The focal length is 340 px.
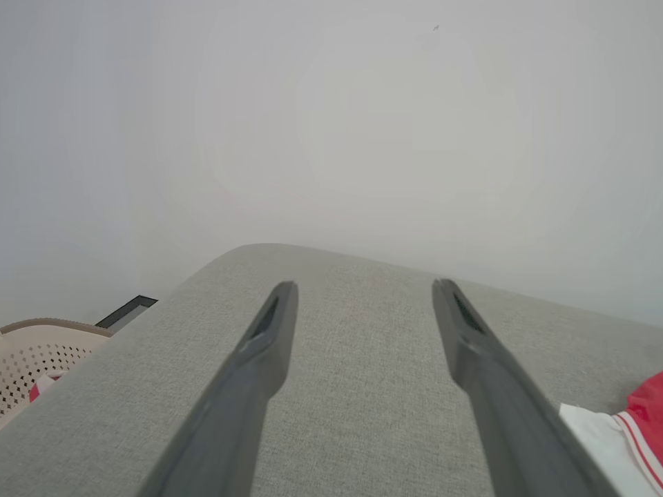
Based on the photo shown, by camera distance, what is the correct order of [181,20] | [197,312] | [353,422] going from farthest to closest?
[181,20] → [197,312] → [353,422]

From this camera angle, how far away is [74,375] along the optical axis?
28.4cm

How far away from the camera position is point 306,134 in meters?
0.584

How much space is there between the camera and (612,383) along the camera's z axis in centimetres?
28.6

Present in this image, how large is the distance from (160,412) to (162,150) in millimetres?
559

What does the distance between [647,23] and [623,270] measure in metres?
0.384

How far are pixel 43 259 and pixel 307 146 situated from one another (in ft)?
1.694

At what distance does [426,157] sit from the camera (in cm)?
54.4

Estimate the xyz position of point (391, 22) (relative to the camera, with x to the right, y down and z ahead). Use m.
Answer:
(0.088, -0.334, 0.477)

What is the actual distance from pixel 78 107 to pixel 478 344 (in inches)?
30.28

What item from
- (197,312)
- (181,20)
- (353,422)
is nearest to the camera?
(353,422)

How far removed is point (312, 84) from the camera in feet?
1.792

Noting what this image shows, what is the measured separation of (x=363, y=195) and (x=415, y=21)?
10.97 inches

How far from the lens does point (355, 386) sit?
276 mm

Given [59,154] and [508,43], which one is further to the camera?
[59,154]

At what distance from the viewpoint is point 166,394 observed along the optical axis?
0.876 feet

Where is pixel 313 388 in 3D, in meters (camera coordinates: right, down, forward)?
(-0.014, 0.111, 0.273)

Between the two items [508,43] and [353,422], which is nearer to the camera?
[353,422]

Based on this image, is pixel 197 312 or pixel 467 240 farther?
pixel 467 240

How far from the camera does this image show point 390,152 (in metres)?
0.557

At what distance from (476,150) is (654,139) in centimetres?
26.2

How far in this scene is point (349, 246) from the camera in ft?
2.149

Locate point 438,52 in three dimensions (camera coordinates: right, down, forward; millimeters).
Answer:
(157, -292, 476)
